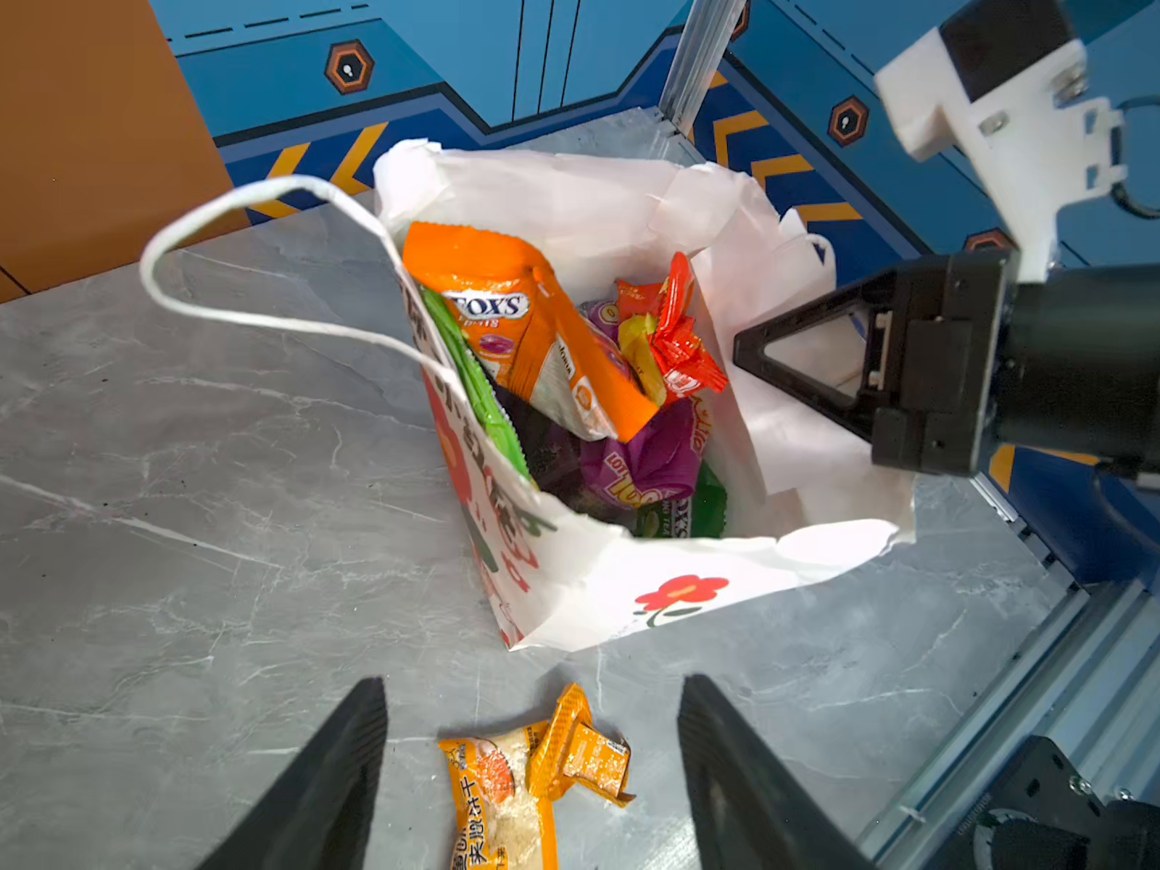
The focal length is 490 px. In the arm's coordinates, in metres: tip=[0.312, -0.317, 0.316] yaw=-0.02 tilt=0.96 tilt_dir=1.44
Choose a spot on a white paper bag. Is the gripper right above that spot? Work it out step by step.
White paper bag: at (608, 595)
Going straight down, the gripper lands at: (464, 703)
Offset right in the image ≈ 0.047 m
Offset up in the image ≈ 0.037 m
Image right, in the arm's axes = (cos(yaw), sin(yaw)) = (cos(-0.02), sin(-0.02)) = (1.000, -0.020)
Image up, in the arm's axes = (-sin(yaw), cos(yaw)) = (0.020, 1.000)
Move = offset right × image right + offset up × image up = 0.047 × (1.000, -0.020) + 0.037 × (0.020, 1.000) = (0.048, 0.036) m
Target = tip + move = (0.312, -0.317) + (0.048, 0.036) = (0.360, -0.281) m
Length of the move = √(0.048² + 0.036²) = 0.060 m
Lined up (within 0.02 m)? 0.060 ≥ 0.02, so no
